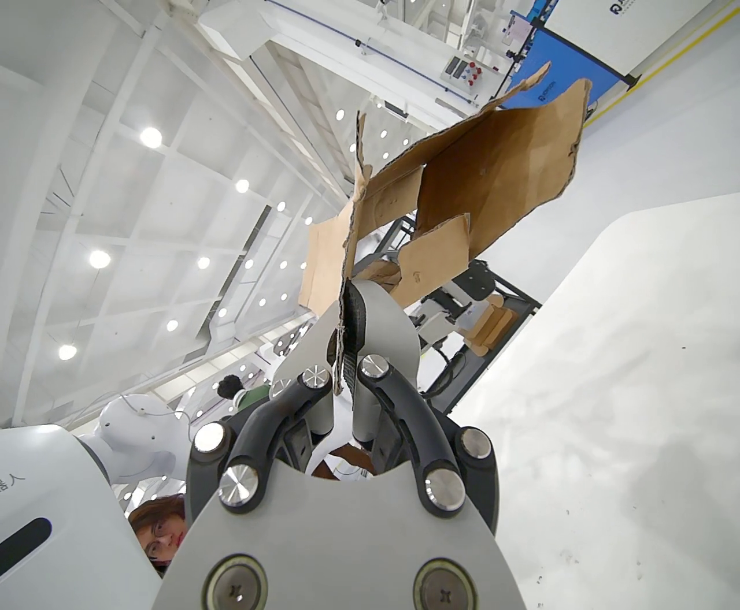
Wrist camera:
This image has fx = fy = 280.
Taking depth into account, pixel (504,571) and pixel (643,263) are 45.6 cm apart.
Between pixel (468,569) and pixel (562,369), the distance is 41.5 cm.
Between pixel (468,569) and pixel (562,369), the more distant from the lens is pixel (562,369).
